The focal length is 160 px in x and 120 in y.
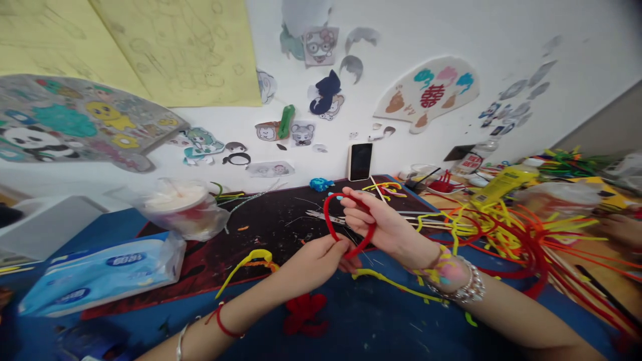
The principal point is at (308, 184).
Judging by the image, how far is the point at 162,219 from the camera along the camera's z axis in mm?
266

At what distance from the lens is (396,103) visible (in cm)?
42.2

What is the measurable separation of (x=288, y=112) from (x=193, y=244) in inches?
16.78

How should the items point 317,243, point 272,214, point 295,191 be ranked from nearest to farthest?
1. point 317,243
2. point 272,214
3. point 295,191

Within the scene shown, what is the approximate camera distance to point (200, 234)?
31.3cm

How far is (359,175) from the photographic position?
614 millimetres

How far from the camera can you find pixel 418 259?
0.597 ft

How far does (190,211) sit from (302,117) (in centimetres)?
35.5

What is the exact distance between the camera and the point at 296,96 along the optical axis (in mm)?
350

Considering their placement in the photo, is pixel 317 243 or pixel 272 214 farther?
pixel 272 214

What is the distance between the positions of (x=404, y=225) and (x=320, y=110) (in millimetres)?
373

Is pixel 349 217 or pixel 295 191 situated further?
pixel 295 191

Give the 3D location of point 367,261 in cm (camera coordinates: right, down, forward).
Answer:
(11.4, 19.7, 30.6)

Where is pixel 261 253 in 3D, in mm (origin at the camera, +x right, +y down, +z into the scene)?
(-89, 170, 296)

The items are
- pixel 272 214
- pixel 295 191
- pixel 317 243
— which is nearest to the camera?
pixel 317 243

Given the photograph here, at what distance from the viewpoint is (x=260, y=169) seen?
1.557ft

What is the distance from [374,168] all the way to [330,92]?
1.144 feet

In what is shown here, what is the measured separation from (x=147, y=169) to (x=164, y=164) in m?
0.044

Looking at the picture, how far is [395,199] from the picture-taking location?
0.465 meters

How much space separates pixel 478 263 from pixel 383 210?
32.5cm

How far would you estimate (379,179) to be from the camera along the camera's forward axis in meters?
0.553

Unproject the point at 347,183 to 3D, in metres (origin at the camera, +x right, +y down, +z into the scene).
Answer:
(0.130, -0.004, 0.536)
